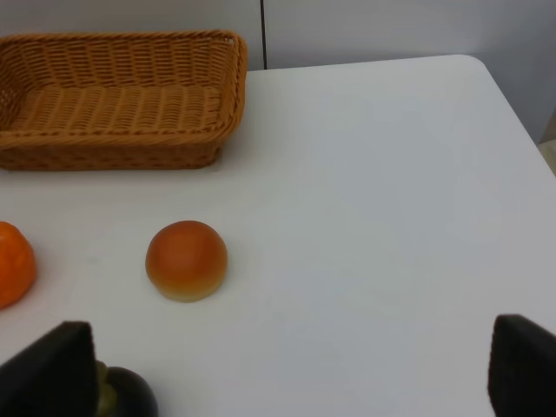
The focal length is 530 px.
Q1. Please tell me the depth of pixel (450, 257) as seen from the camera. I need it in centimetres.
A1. That's 47.3 cm.

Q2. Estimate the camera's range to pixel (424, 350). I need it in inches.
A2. I'd say 16.2 in.

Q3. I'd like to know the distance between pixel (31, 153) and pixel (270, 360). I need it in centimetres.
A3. It's about 30.7 cm.

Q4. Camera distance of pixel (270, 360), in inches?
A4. 16.0 in or so.

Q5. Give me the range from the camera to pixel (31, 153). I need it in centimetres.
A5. About 51.4 cm from the camera.

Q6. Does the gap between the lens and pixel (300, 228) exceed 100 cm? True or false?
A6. false

